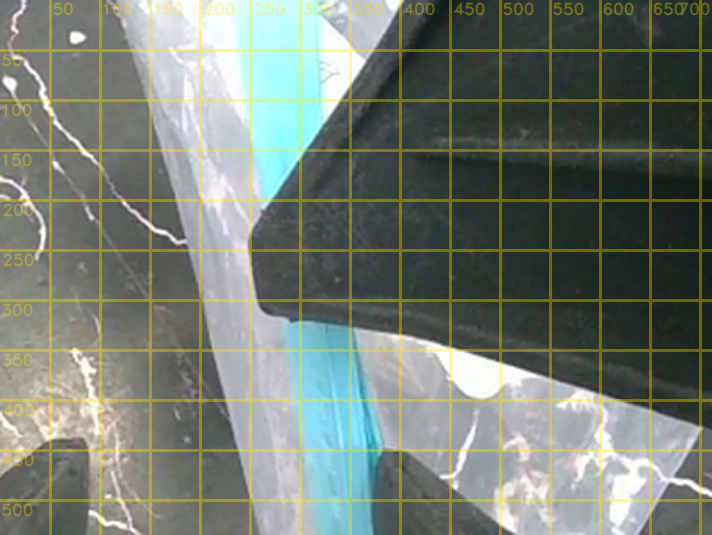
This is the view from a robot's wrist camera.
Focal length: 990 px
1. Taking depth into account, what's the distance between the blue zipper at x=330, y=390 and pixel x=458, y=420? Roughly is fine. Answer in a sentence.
Pixel x=458, y=420 lies at a distance from the blue zipper at x=330, y=390 of about 176 mm.
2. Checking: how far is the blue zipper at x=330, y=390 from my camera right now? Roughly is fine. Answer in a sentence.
Measured from the camera, the blue zipper at x=330, y=390 is 150 mm away.
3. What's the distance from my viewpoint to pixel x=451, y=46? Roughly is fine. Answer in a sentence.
Pixel x=451, y=46 is at a depth of 110 mm.
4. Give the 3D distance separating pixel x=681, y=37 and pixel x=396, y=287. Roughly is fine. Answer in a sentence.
Between pixel x=681, y=37 and pixel x=396, y=287, the distance is 45 mm.
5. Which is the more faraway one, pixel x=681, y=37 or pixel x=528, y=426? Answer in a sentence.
Looking at pixel x=681, y=37 and pixel x=528, y=426, the one further back is pixel x=528, y=426.
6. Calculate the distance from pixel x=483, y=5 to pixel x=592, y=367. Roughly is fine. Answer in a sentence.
Taking depth into account, pixel x=483, y=5 and pixel x=592, y=367 are 39 mm apart.
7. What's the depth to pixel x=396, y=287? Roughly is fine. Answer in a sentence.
The camera is separated from pixel x=396, y=287 by 124 mm.
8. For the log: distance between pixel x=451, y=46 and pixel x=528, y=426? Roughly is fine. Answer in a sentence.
A straight line from pixel x=451, y=46 to pixel x=528, y=426 would be 234 mm long.
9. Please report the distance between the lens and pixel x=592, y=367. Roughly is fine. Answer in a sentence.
The depth of pixel x=592, y=367 is 103 mm.
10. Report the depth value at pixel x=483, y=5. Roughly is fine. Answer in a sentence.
Looking through the camera, pixel x=483, y=5 is about 106 mm away.
